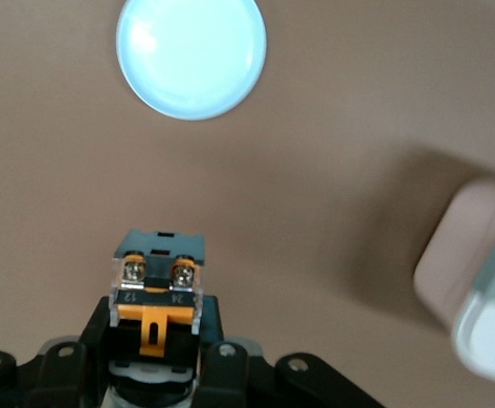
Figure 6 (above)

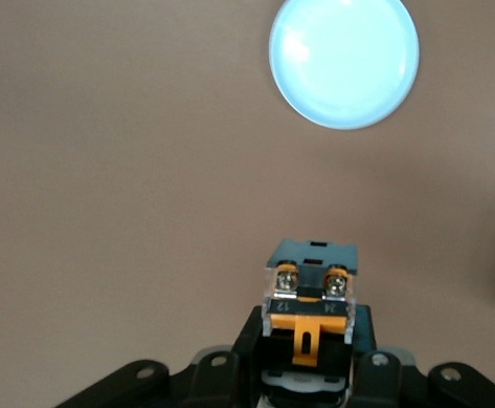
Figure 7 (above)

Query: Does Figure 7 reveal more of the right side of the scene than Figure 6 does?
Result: No.
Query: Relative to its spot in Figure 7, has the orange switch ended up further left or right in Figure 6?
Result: Left.
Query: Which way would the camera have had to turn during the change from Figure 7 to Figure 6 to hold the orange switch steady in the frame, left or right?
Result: Left.
